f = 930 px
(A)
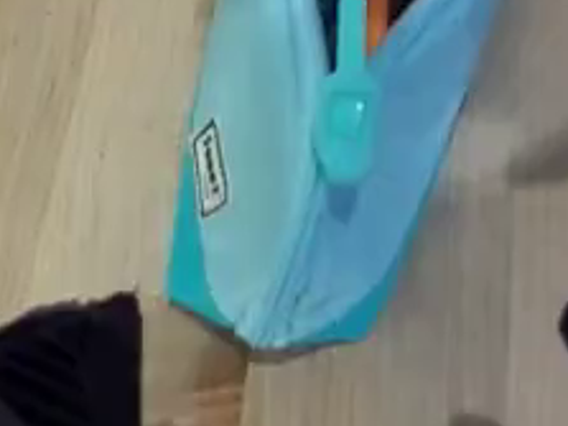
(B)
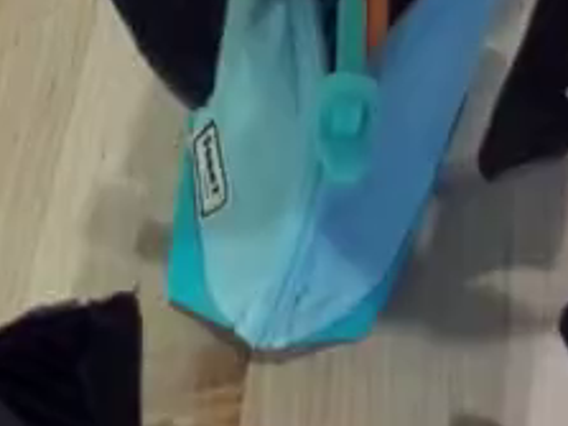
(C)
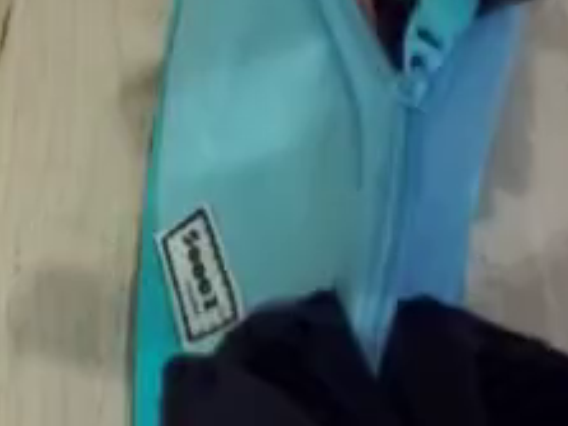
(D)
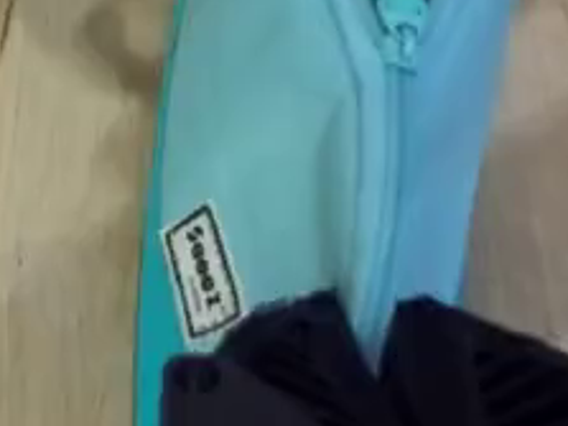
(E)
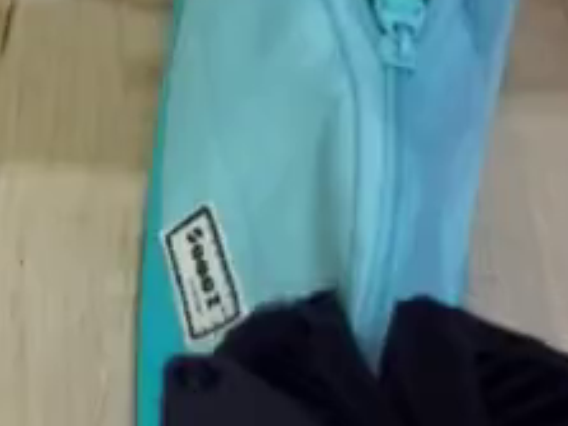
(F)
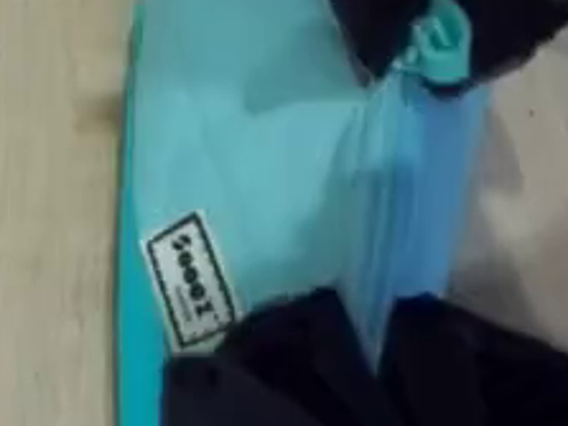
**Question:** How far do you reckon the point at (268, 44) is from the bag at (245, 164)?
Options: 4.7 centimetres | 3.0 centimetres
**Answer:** 3.0 centimetres

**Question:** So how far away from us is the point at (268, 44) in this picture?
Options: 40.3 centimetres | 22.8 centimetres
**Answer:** 22.8 centimetres

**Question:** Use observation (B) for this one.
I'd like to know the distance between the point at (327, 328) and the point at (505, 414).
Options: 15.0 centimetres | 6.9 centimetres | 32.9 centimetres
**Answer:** 6.9 centimetres

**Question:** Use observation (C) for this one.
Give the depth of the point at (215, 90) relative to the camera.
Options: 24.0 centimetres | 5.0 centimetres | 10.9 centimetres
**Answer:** 24.0 centimetres

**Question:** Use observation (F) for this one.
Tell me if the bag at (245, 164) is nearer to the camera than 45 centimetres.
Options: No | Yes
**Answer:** Yes

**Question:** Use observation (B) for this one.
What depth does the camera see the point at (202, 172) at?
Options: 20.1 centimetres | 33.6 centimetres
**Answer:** 33.6 centimetres

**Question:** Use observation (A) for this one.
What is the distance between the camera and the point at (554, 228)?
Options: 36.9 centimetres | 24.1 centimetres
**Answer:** 36.9 centimetres

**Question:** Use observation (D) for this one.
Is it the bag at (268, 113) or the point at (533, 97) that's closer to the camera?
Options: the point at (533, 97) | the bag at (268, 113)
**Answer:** the bag at (268, 113)

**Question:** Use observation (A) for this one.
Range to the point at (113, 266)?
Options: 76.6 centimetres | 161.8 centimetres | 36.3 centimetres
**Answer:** 36.3 centimetres

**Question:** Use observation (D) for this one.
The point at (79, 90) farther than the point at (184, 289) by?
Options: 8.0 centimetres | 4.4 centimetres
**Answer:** 8.0 centimetres

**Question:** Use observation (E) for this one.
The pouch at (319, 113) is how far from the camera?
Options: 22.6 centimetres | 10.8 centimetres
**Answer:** 22.6 centimetres

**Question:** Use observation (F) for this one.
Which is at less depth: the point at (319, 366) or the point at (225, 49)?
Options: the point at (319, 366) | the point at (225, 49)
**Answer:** the point at (319, 366)

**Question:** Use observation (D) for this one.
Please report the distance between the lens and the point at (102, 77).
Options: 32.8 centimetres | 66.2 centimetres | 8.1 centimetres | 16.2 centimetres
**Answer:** 32.8 centimetres

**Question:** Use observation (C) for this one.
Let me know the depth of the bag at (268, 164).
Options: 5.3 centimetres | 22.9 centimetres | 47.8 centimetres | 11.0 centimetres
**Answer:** 22.9 centimetres

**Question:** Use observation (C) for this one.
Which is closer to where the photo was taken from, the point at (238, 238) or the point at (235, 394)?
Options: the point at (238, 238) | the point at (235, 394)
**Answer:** the point at (235, 394)

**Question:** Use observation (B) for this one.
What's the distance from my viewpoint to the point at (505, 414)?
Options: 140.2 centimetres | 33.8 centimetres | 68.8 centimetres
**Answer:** 33.8 centimetres

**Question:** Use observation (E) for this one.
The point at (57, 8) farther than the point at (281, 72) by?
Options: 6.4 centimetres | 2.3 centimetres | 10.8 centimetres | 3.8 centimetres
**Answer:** 10.8 centimetres

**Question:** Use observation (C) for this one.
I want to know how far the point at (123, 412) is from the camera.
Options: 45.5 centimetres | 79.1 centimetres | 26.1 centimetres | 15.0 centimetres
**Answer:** 26.1 centimetres

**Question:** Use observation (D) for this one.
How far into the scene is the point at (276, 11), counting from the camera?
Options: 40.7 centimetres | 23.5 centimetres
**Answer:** 23.5 centimetres

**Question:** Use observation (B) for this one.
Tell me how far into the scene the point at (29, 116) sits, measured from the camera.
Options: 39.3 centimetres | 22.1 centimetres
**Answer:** 39.3 centimetres

